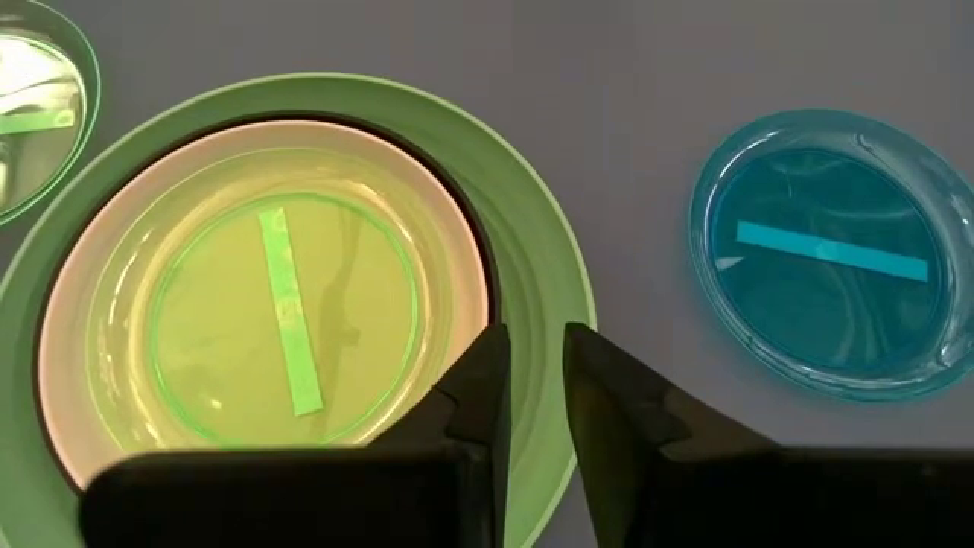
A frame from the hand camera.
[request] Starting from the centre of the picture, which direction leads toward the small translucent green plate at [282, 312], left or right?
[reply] left
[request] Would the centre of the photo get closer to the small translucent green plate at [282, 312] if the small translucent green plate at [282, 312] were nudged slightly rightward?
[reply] yes
